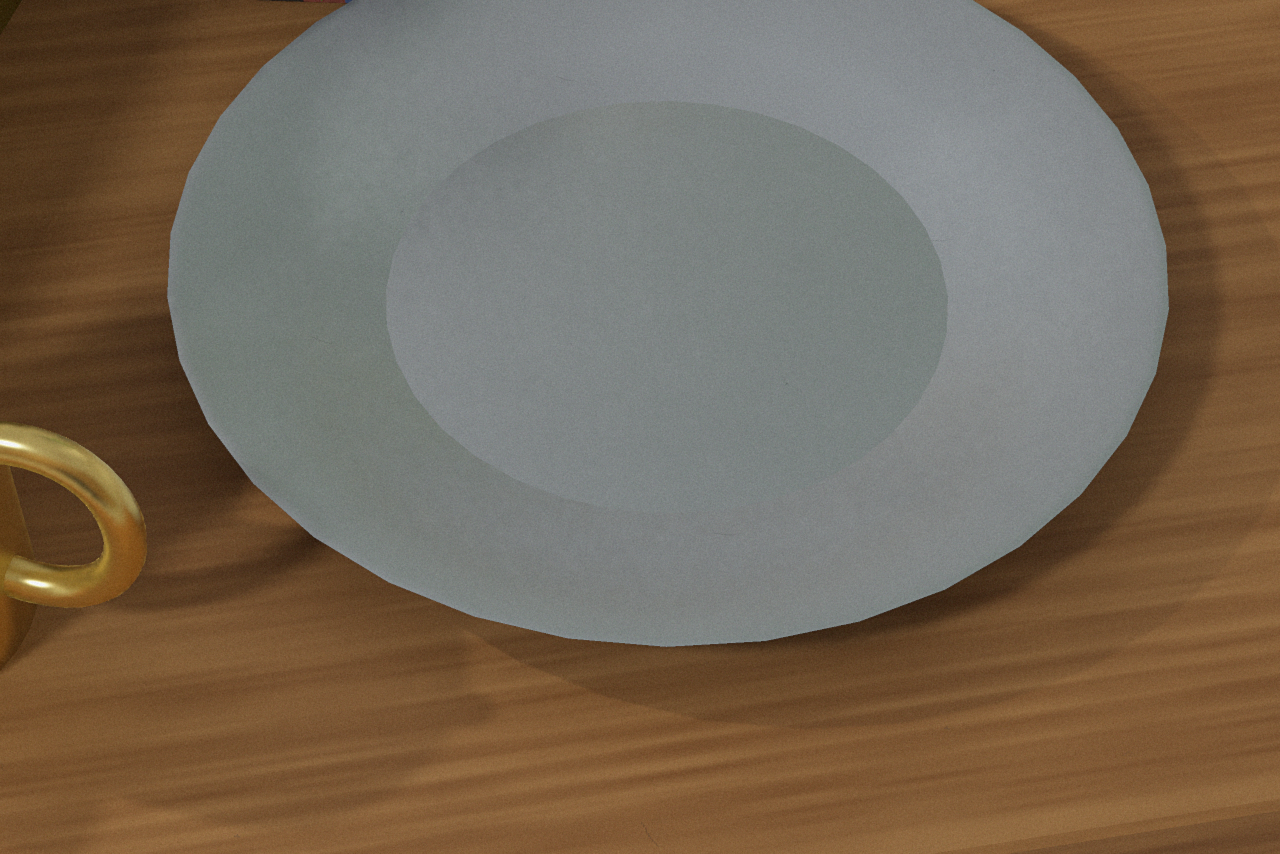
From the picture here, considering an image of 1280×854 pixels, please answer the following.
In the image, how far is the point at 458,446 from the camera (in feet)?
2.209

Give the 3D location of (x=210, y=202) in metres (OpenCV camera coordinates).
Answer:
(-0.116, -0.060, 0.704)

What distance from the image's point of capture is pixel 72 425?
68.3 centimetres

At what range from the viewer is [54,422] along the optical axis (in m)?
0.683

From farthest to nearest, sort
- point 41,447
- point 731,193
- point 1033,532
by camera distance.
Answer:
point 731,193
point 1033,532
point 41,447

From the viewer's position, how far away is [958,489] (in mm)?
653

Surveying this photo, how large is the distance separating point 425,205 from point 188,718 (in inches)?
6.91

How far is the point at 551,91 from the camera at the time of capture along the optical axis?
757 mm

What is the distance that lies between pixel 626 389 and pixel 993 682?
0.126 meters

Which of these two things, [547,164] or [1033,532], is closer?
[1033,532]

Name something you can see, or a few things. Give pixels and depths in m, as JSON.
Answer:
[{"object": "plate", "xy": [668, 303], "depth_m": 0.707}]

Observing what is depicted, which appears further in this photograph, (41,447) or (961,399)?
(961,399)

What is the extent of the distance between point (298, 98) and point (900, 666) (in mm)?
240

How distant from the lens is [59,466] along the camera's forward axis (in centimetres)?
57.8

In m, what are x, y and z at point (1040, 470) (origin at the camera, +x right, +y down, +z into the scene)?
(0.099, 0.011, 0.649)

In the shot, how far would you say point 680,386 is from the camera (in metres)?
0.688

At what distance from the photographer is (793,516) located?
65.6 centimetres

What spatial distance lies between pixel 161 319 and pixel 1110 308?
25.3cm
